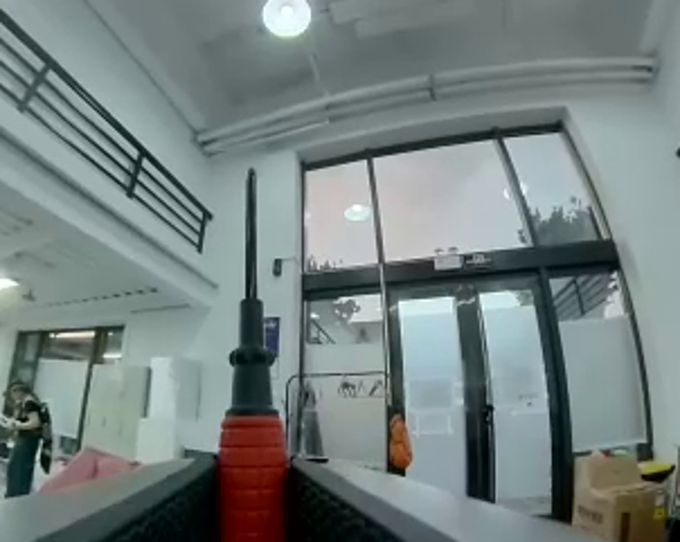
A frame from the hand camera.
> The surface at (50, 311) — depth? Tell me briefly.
Close to 4.25 m.
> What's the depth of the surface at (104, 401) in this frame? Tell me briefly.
It's 3.09 m away.
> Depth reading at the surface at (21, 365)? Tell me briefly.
4.07 m or so.
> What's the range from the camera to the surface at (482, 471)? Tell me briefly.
The camera is 2.94 m from the surface at (482, 471).
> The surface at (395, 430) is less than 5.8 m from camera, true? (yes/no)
Yes.
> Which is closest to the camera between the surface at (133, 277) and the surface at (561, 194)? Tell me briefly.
It looks like the surface at (133, 277) is nearer.
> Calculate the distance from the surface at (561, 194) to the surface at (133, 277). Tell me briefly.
Around 4.91 m, point to point.
